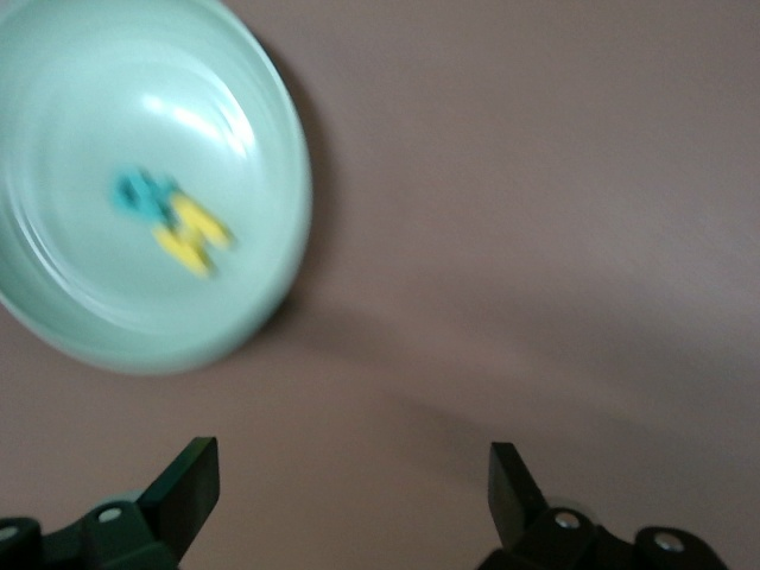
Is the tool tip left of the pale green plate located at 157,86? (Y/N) N
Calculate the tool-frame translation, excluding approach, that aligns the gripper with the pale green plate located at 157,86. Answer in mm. left 110 millimeters, up 163 millimeters
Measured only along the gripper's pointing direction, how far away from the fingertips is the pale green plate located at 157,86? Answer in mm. 93 millimeters
